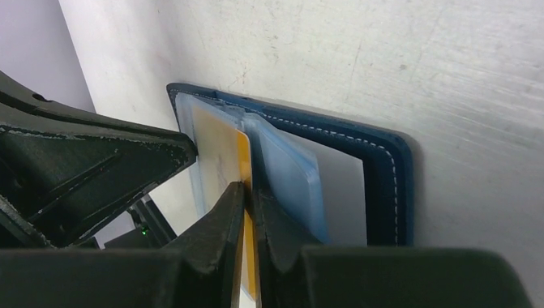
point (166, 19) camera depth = 182mm
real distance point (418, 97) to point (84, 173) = 153mm
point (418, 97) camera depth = 80mm
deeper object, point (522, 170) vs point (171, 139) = point (171, 139)
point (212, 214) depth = 103mm
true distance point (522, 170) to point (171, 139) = 148mm
